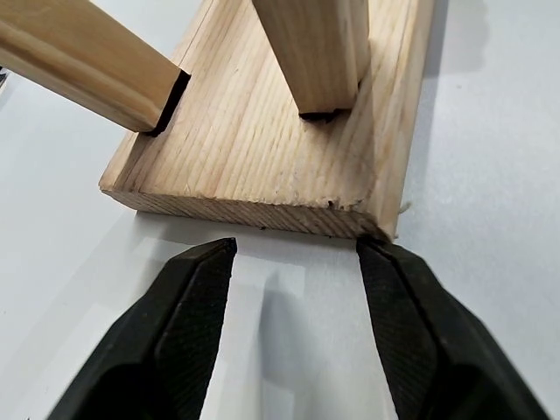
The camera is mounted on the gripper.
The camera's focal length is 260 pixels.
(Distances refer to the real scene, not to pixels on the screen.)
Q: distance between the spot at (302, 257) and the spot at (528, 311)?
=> ~3.1 in
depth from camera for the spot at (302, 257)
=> Somewhere near 4.6 in.
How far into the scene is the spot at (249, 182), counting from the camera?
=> The spot at (249, 182) sits about 4.3 in away.
